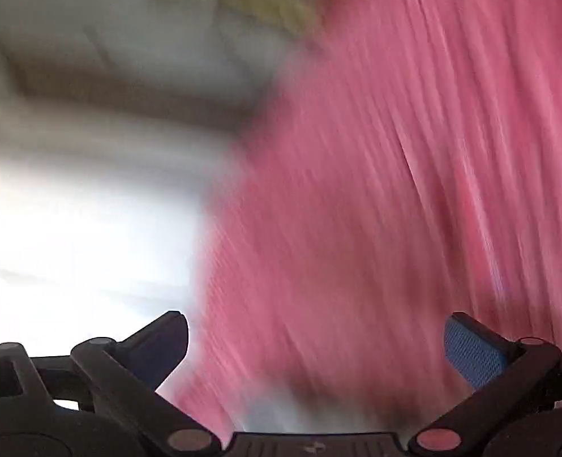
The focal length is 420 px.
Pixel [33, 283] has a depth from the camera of 168.7 centimetres.
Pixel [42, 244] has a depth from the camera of 176.5 centimetres.
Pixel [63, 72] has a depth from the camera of 244.2 centimetres.
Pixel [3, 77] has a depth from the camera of 228.8 centimetres.
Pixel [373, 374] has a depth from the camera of 18.5 centimetres.
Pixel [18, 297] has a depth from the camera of 165.0 centimetres.
